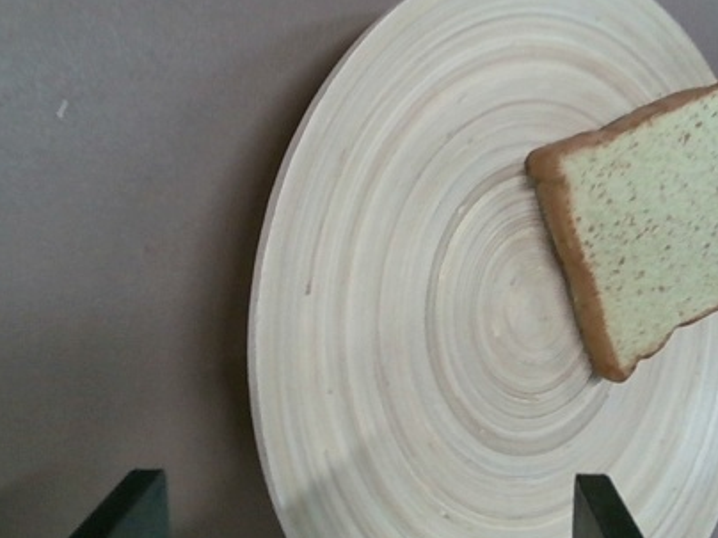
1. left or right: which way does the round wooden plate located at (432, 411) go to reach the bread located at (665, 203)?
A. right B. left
A.
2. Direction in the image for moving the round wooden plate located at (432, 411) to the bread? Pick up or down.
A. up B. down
A.
